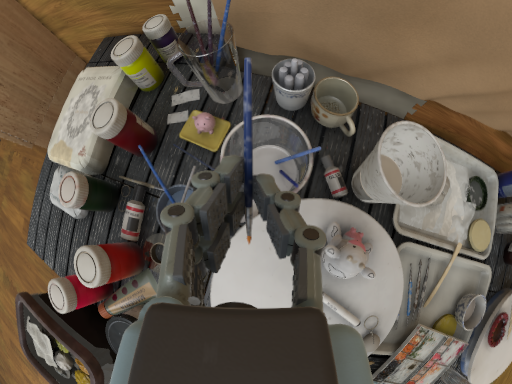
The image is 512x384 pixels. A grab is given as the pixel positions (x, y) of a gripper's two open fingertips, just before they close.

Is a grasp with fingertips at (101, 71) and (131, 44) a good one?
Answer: No

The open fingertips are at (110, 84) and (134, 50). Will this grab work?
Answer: No

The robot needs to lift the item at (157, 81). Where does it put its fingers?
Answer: [[115, 71], [148, 42]]

